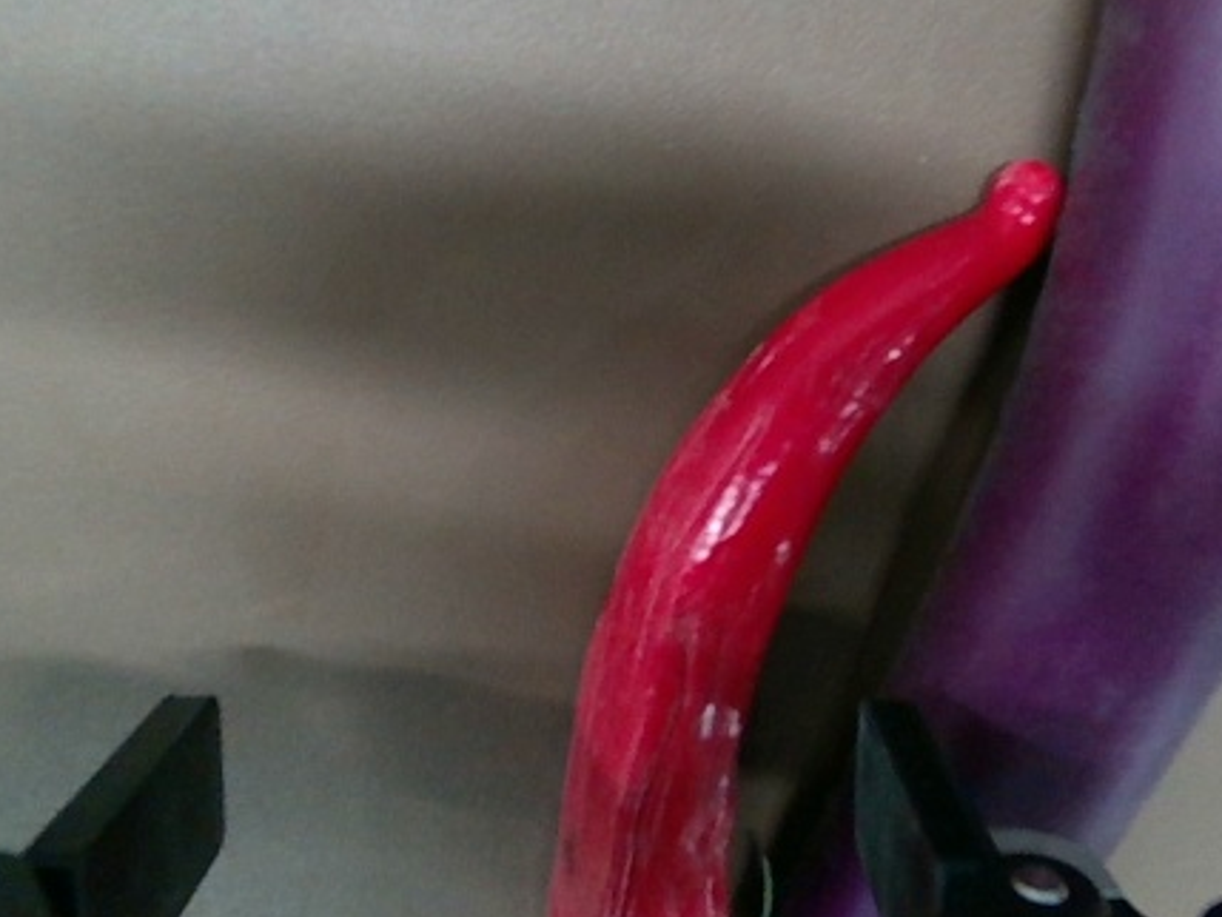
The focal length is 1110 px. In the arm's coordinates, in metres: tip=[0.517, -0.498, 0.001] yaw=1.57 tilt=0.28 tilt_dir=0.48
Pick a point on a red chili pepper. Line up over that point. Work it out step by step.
Red chili pepper: pixel (639, 909)
Going straight down, the gripper lands at: (538, 685)
Gap right in the image ≈ 0.012 m
Gap up in the image ≈ -0.021 m
Image right, in the arm's axes = (cos(yaw), sin(yaw)) = (cos(1.57), sin(1.57)) = (0.001, 1.000)
Image up, in the arm's axes = (-sin(yaw), cos(yaw)) = (-1.000, 0.001)
Move = gap right × image right + gap up × image up = 0.012 × (0.001, 1.000) + (-0.021) × (-1.000, 0.001) = (0.021, 0.012) m
Goal = tip + move = (0.517, -0.498) + (0.021, 0.012) = (0.538, -0.486) m
Length of the move = √(0.021² + 0.012²) = 0.024 m
Lined up already (within 0.02 m)? 0.024 ≥ 0.02, so no
